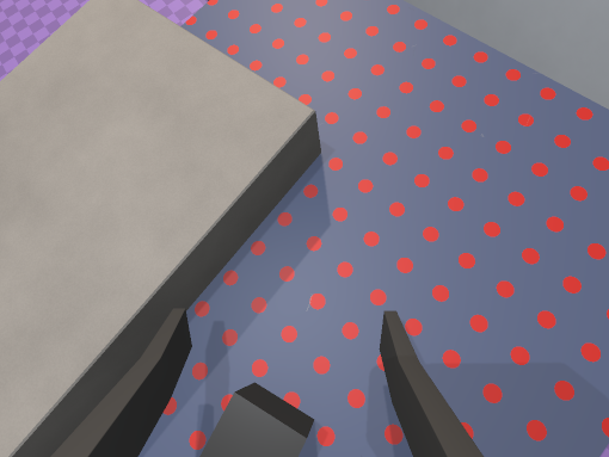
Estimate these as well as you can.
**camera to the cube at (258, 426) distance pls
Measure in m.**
0.135 m.

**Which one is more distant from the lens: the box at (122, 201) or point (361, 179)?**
Point (361, 179).

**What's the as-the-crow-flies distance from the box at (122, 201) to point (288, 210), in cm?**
8.1 cm.

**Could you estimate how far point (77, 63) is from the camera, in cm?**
19.0 cm.

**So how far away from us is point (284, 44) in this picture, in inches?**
9.0 in.

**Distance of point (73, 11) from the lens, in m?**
0.262 m.

